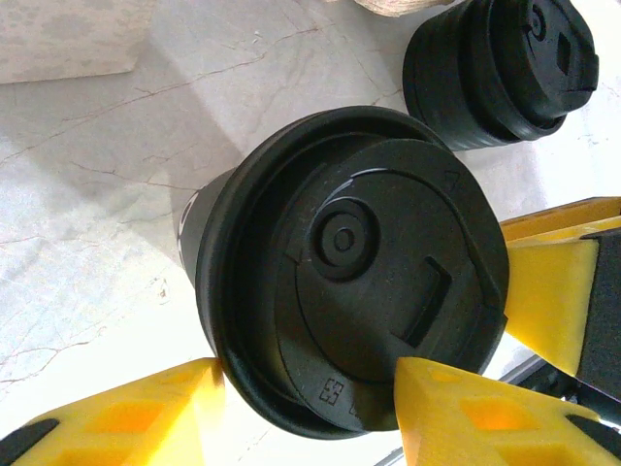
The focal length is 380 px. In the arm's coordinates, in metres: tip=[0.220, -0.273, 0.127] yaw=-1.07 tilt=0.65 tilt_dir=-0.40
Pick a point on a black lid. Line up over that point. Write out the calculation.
Black lid: pixel (369, 272)
Spot straight below the gripper: (308, 378)
Error right in the image ≈ 0.008 m
Error up in the image ≈ 0.027 m
Image right, in the arm's axes = (cos(yaw), sin(yaw)) = (cos(-1.07), sin(-1.07)) = (0.480, -0.877)
Image up, in the arm's axes = (-sin(yaw), cos(yaw)) = (0.877, 0.480)
Move = error right × image right + error up × image up = 0.008 × (0.480, -0.877) + 0.027 × (0.877, 0.480) = (0.028, 0.006) m
Target = tip + move = (0.220, -0.273) + (0.028, 0.006) = (0.248, -0.267) m
Length of the move = √(0.028² + 0.006²) = 0.029 m
Lined up already (within 0.02 m)? 0.029 ≥ 0.02, so no
